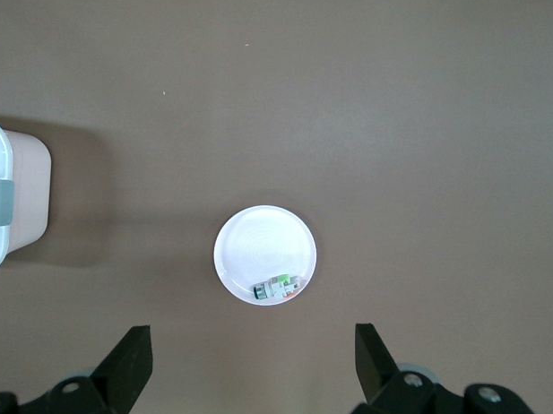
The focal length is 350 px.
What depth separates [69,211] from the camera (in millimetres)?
634

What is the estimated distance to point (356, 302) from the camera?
0.650 m

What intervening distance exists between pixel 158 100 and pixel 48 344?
0.511m

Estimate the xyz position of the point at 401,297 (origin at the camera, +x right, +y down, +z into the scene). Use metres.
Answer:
(0.233, 0.170, 0.649)

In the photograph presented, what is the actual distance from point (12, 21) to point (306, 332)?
0.763 m

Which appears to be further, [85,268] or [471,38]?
[85,268]

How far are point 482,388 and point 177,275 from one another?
0.605 m

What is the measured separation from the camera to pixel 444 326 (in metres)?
0.655

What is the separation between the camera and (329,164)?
622 mm

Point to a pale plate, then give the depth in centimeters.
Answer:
(256, 240), 63.6 centimeters

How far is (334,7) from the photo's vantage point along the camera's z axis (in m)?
0.591

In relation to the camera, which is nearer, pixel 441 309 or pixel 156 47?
pixel 156 47

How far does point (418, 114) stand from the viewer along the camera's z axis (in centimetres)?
61.1

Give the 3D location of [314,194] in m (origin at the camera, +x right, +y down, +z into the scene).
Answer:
(0.068, -0.022, 0.629)

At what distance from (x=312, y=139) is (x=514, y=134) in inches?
14.28

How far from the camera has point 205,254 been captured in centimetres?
64.2

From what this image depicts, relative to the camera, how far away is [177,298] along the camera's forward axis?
65.1 centimetres

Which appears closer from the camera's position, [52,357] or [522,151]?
[522,151]
